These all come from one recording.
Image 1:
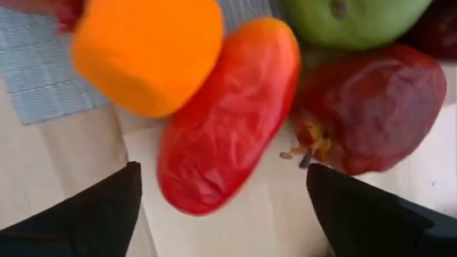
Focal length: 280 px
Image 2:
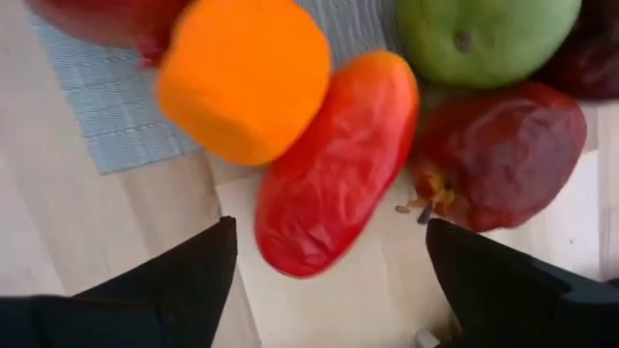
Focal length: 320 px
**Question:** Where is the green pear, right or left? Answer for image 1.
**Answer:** right

